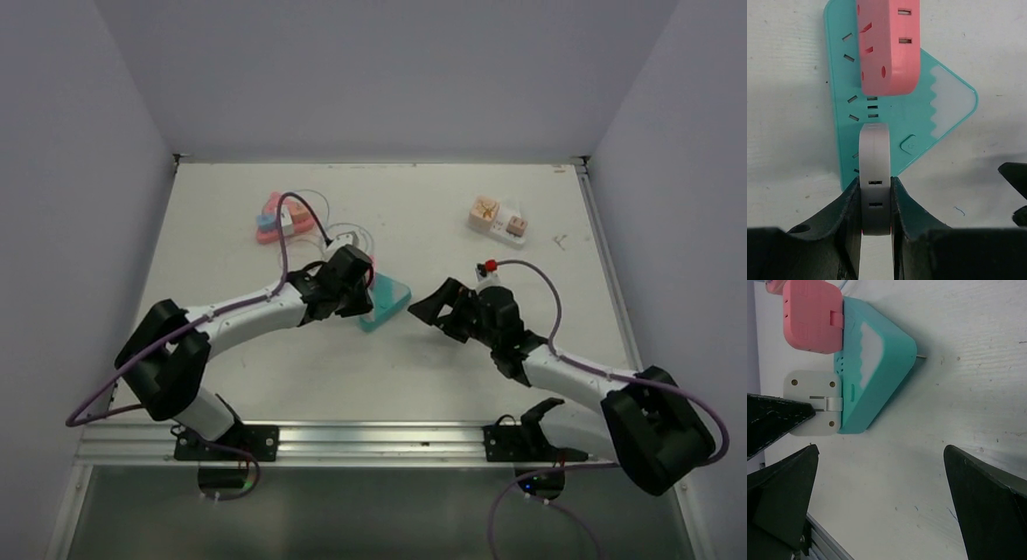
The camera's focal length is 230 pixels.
* **approach-axis distance from the jaw tips to the white plug at (821, 384):** 91 mm
* **required lateral move for the white plug at (821, 384):** left
